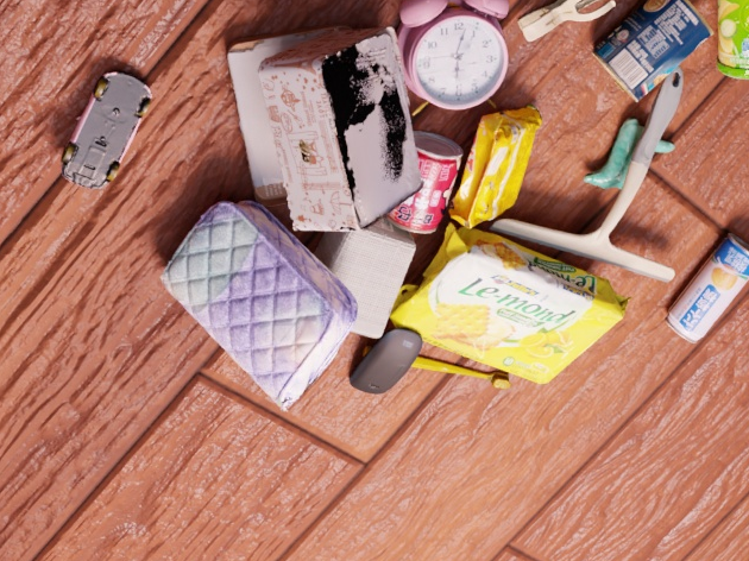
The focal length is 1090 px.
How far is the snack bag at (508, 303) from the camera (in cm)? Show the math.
Opposite edges: (424, 270), (596, 341)
Physical size ≈ 20.9 cm
Apparent size = √((596 - 424)² + (341 - 270)²) = 186 px
Depth = focal length · physical size / apparent size = 1090 · 20.9 / 186 = 122.5 cm
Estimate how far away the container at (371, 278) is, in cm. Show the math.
Opposite edges: (378, 220), (378, 338)
Physical size ≈ 12.7 cm
Apparent size = 338 - 220 = 118 px
Depth = focal length · physical size / apparent size = 1090 · 12.7 / 118 = 117.3 cm
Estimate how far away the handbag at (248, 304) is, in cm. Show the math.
Opposite edges: (193, 226), (330, 363)
Physical size ≈ 19.8 cm
Apparent size = √((330 - 193)² + (363 - 226)²) = 194 px
Depth = focal length · physical size / apparent size = 1090 · 19.8 / 194 = 111.2 cm
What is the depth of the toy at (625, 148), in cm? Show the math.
Opposite edges: (635, 118), (589, 184)
Physical size ≈ 9.2 cm
Apparent size = √((635 - 589)² + (184 - 118)²) = 80 px
Depth = focal length · physical size / apparent size = 1090 · 9.2 / 80 = 125.3 cm
